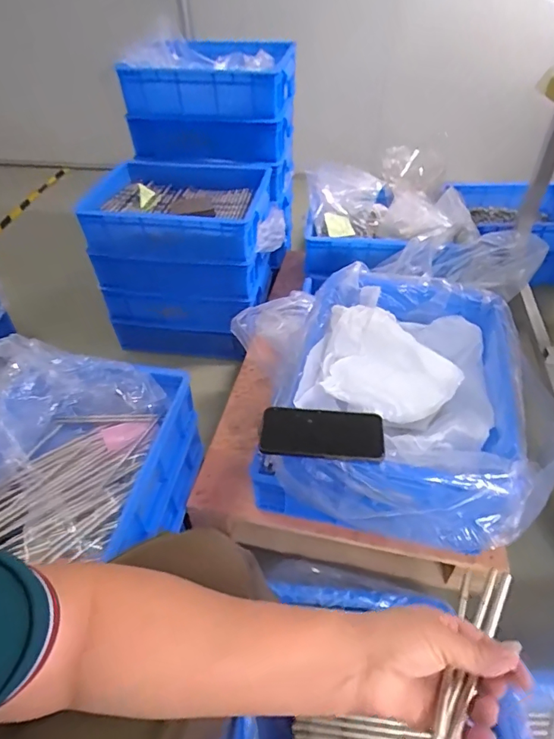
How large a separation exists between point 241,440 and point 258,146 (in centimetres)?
70.7

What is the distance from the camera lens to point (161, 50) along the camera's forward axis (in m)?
1.092

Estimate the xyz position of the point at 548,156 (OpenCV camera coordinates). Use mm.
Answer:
(696, -546, 1187)

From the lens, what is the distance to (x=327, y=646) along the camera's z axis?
0.327m

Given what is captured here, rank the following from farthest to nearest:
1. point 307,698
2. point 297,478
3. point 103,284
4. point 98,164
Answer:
point 98,164 > point 103,284 > point 297,478 > point 307,698

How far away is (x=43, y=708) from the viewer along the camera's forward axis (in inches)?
12.37

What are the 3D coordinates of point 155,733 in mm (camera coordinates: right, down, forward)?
(-96, 286, 365)

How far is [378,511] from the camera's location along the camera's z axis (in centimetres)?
63.1

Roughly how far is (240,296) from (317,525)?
1.848 ft

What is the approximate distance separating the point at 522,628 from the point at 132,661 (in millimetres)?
829

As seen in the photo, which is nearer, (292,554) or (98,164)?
(292,554)

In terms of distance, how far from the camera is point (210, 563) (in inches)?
17.74

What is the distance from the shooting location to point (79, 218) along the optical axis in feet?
3.394

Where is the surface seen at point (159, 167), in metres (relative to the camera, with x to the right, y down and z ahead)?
(-0.298, -0.512, 1.176)

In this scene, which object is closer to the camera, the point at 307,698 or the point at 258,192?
the point at 307,698

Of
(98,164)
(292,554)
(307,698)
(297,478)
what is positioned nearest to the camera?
(307,698)

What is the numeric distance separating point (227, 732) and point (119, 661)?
15.67 inches

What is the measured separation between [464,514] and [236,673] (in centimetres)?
36.7

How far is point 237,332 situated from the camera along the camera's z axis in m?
1.016

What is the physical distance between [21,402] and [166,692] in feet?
1.850

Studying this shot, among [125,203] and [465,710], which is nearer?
[465,710]

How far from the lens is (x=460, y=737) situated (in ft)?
1.106

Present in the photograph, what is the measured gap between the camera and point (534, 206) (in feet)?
4.259
